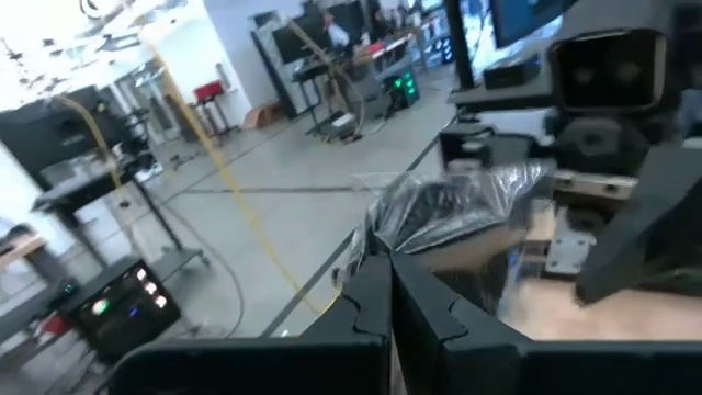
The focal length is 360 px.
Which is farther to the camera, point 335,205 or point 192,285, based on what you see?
point 335,205

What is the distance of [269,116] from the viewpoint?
615.7cm

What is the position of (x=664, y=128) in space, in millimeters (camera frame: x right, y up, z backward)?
(145, 34, -165)

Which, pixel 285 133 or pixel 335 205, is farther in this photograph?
pixel 285 133

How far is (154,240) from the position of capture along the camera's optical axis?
3268 millimetres

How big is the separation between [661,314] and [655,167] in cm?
39.6

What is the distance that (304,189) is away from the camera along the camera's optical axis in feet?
11.401

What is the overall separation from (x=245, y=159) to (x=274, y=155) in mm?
605

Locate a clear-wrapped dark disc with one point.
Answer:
[444, 209]

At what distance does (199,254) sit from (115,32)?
4.326 m

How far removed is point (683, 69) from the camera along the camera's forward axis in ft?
0.505

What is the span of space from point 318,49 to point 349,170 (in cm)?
169.2

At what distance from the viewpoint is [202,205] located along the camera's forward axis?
4073 millimetres

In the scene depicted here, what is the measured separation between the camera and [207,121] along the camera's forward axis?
6317mm

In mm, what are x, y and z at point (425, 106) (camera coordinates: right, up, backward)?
(905, 1196, -4518)

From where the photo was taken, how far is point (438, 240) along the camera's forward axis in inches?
4.31

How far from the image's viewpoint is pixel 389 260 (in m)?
0.099

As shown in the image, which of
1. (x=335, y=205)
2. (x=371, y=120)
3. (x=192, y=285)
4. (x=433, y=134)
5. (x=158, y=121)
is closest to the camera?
(x=192, y=285)
